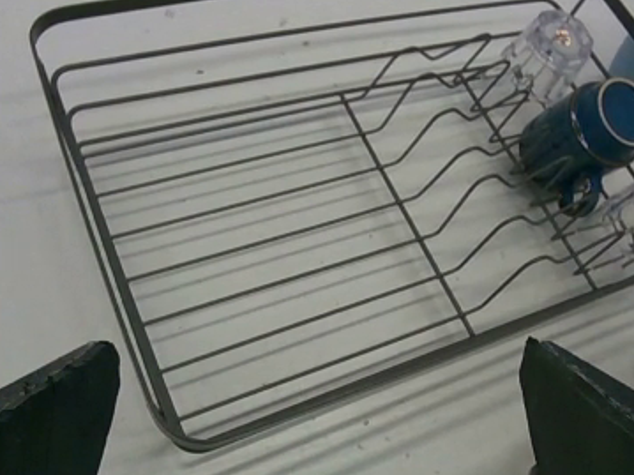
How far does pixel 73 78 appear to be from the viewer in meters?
0.501

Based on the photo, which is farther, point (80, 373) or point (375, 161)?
point (375, 161)

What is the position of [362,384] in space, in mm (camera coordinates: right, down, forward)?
(28, 89, 414)

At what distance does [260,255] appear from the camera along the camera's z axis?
459mm

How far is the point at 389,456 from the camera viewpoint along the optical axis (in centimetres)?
40.8

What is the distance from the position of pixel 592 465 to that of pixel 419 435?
0.325 metres

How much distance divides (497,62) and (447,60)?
0.144ft

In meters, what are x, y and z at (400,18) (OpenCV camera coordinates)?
(0.073, -0.190, 0.608)

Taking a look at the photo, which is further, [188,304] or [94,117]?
[94,117]

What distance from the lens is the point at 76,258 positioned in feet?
1.415

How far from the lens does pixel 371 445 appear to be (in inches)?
16.12

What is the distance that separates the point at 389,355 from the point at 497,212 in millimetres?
153

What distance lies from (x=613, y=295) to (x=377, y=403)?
213 millimetres

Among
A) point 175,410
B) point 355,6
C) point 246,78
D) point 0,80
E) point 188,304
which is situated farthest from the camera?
point 355,6

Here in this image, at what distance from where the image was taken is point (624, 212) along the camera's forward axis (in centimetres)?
45.2

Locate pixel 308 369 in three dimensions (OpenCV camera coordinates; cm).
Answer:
(-0.5, 8.2, 42.5)

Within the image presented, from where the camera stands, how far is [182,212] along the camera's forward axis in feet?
1.522

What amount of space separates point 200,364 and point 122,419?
5.4cm

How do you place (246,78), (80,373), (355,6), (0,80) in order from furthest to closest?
1. (355,6)
2. (246,78)
3. (0,80)
4. (80,373)

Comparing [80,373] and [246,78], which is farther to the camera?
[246,78]

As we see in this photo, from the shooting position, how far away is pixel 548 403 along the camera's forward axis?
12.8cm

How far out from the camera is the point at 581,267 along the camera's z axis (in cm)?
49.9

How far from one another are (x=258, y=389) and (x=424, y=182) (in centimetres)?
20.7
